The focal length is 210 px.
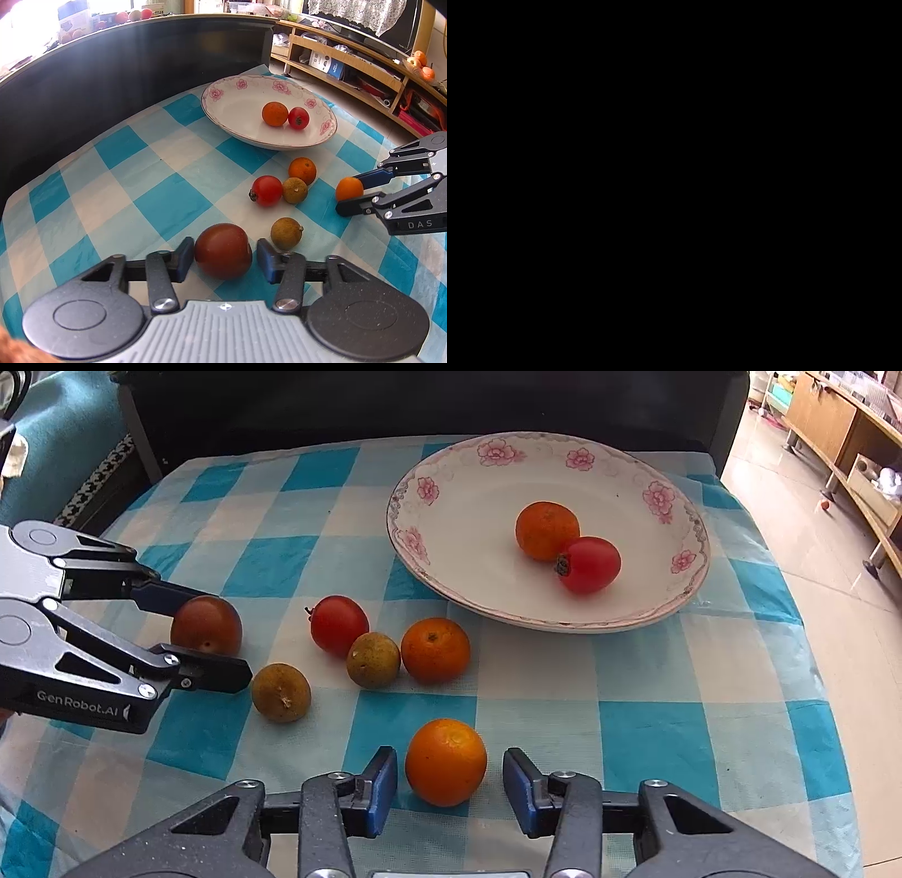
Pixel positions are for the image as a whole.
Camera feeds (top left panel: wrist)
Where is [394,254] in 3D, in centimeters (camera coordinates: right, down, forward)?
(18.3, 6.5, 16.2)

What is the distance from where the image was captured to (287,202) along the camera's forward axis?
7.84 inches

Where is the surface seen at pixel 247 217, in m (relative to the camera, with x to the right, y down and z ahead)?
(0.020, 0.022, 0.188)

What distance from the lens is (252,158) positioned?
0.23m

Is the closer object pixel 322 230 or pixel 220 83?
pixel 322 230

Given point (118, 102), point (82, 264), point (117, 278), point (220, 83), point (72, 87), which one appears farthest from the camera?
point (220, 83)

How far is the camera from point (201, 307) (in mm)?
56

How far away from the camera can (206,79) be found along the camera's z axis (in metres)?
0.32

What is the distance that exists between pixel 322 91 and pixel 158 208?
1.27 metres

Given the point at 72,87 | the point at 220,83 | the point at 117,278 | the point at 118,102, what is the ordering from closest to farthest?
the point at 117,278 < the point at 72,87 < the point at 118,102 < the point at 220,83

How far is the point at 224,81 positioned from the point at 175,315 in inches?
12.15

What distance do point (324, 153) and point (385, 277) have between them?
0.557 feet

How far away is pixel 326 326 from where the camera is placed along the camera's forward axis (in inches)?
1.77

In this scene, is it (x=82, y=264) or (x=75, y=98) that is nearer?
(x=82, y=264)

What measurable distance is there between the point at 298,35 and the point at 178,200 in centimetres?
130.2

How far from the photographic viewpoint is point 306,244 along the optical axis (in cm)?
17.3

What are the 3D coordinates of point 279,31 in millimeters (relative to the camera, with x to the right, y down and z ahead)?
(395, -1167, 1128)

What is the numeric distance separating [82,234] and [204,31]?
1.018ft

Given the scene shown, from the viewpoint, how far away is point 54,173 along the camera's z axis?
7.74 inches

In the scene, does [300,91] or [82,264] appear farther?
[300,91]

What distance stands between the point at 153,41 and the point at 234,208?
0.24 meters

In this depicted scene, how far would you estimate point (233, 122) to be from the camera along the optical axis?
0.838ft

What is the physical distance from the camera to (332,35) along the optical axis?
76.8 cm
